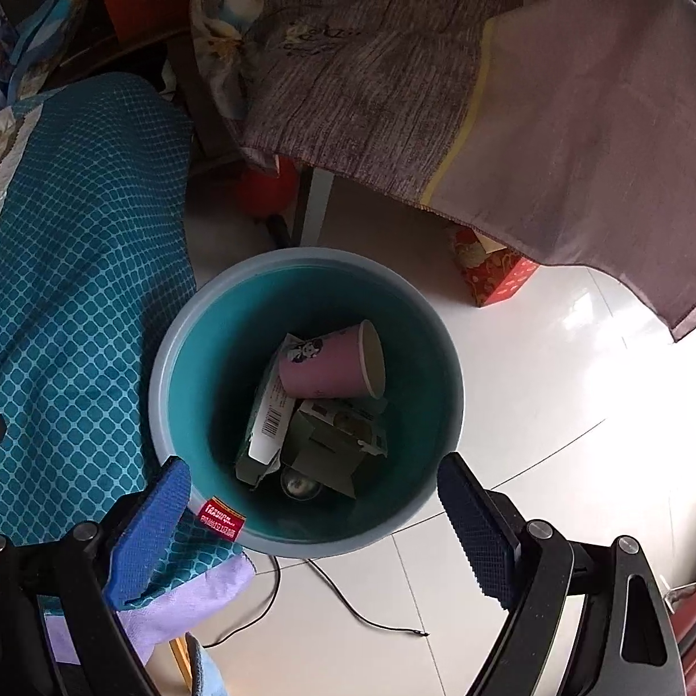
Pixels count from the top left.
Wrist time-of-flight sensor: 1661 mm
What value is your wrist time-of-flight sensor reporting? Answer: My wrist time-of-flight sensor reports 1661 mm.
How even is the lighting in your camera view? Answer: It's uneven, with very bright glare on the floor at the right and dim shadows toward the upper left.
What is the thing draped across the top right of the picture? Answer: It's a grey-brown cloth with a yellowish stripe.
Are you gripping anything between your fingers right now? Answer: No, my fingers are open on either side of the lower part of the view and aren't gripping anything.
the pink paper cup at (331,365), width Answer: 5.8 centimeters
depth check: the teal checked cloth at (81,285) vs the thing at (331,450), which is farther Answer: the thing at (331,450)
